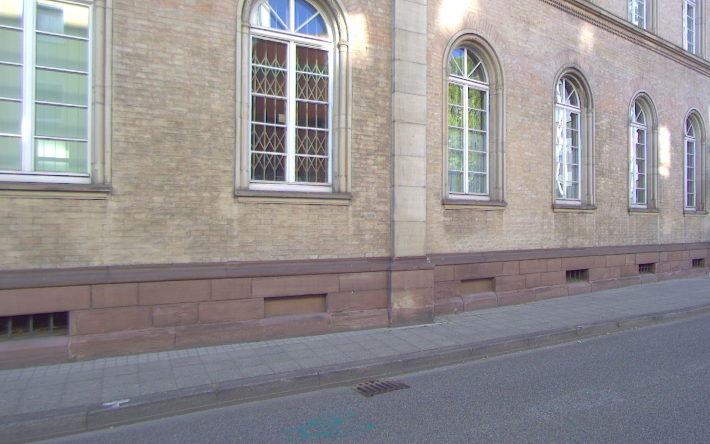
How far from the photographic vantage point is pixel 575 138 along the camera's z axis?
33.7 ft

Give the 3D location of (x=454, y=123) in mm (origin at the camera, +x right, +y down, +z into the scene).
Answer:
(1745, -1646, 8265)

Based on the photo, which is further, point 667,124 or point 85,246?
point 667,124

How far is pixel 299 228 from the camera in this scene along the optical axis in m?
6.44

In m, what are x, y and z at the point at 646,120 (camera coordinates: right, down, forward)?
(7.53, -2.51, 11.78)

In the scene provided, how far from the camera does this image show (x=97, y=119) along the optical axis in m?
5.53

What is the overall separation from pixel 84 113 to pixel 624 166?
1081 centimetres

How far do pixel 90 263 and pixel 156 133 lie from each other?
156 centimetres

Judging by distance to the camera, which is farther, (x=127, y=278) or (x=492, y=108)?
(x=492, y=108)

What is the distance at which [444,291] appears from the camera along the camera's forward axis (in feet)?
25.3

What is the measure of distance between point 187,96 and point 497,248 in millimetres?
5567

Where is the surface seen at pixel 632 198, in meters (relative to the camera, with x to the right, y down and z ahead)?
(7.30, -0.60, 12.06)

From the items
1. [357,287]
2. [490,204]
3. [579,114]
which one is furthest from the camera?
[579,114]

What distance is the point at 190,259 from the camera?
5910 mm

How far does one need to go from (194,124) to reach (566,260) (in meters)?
7.51

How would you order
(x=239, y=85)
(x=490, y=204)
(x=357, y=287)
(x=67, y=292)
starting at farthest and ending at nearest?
(x=490, y=204)
(x=357, y=287)
(x=239, y=85)
(x=67, y=292)

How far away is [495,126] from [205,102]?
507cm

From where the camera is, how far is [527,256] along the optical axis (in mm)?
8876

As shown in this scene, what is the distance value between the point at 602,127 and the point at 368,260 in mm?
6973

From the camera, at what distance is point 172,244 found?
19.1 ft

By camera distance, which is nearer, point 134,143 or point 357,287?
point 134,143

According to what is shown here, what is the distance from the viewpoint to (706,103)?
535 inches

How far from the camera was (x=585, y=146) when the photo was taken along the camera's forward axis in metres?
10.2
